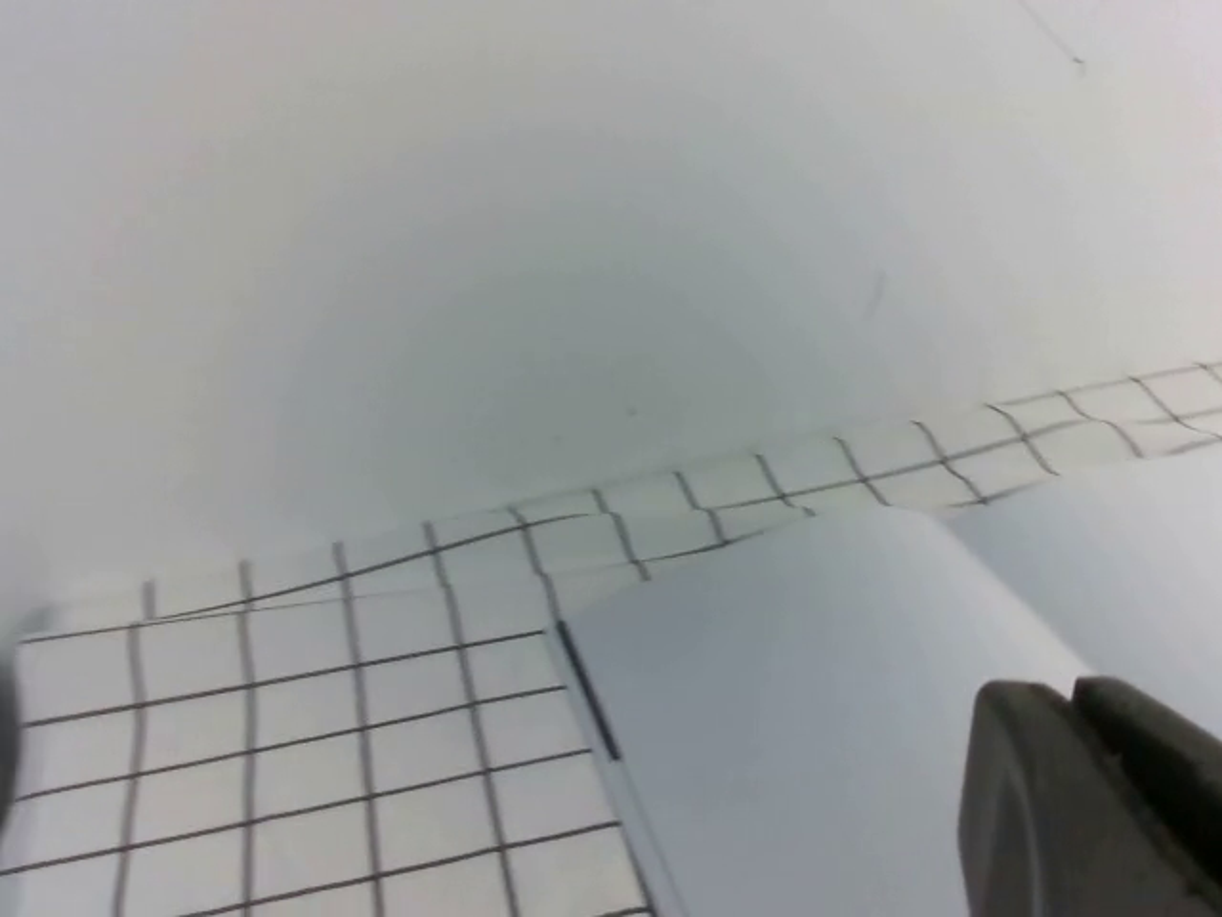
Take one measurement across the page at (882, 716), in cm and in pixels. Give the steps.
Physical size ≈ 21.5 cm
Opposite edges: (614, 786), (1083, 665)
Size in pixels = √((1083 − 614)² + (786 − 665)²) = 484 px
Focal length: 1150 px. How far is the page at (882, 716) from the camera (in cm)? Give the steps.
Depth = focal length × physical size ÷ size in pixels = 1150 × 21.5 ÷ 484 = 51.1 cm
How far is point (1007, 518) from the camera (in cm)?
61.2
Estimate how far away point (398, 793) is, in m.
0.46
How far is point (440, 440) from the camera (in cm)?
58.4
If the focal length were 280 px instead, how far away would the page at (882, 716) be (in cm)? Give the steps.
Depth = focal length × physical size ÷ size in pixels = 280 × 21.5 ÷ 484 = 12.4 cm
